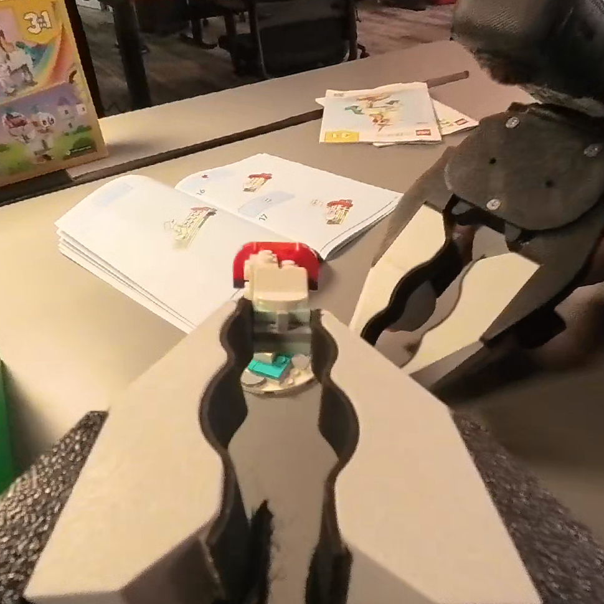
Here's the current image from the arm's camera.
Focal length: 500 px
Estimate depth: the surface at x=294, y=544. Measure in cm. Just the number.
20.0
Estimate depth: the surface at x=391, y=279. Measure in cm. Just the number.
26.1
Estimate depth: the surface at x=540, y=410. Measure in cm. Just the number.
26.1
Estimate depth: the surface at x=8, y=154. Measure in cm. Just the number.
48.1
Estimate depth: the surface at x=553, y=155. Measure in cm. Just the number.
23.7
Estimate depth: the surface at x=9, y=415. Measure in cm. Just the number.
25.8
